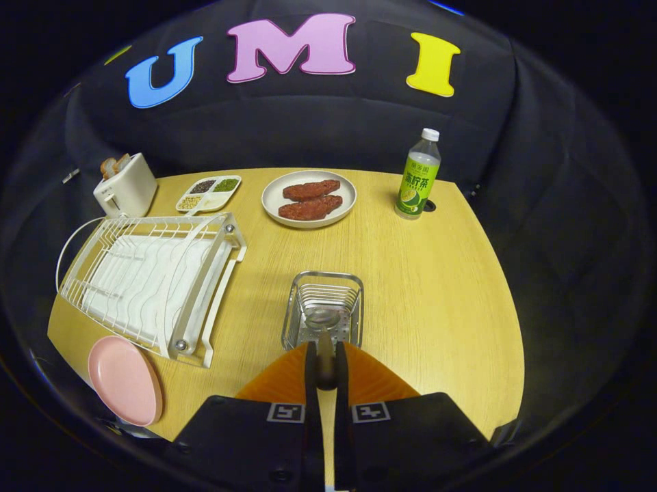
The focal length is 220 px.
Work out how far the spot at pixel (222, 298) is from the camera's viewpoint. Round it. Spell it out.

thirty-one centimetres

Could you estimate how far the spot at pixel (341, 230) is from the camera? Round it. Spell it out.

forty-two centimetres

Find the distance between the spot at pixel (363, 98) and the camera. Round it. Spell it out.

forty-eight centimetres

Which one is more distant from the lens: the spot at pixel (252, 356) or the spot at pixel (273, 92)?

the spot at pixel (273, 92)

